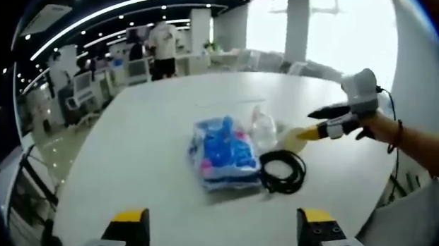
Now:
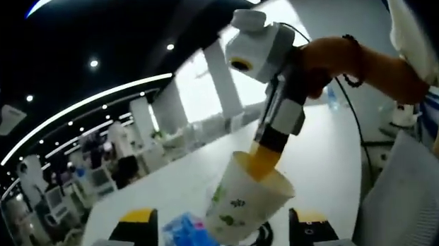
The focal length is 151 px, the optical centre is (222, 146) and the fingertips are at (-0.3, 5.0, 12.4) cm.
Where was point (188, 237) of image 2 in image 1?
[224, 141]
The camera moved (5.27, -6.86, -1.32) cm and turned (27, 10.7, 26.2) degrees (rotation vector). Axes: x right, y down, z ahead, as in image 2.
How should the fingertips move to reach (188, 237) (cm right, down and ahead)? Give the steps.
Same point in image 1: (224, 141)
Lens distortion: too large to triangulate
Estimated depth ≈ 27.6 cm
Right of the camera ≈ -7.3 cm
Down from the camera ≈ 19.8 cm
From the fingertips = (right, down, depth) − fingertips = (-7.3, 19.8, 27.6) − (-0.3, 5.0, 12.4) = (-7.0, 14.8, 15.2) cm
Would closing now pinch that exact spot? no
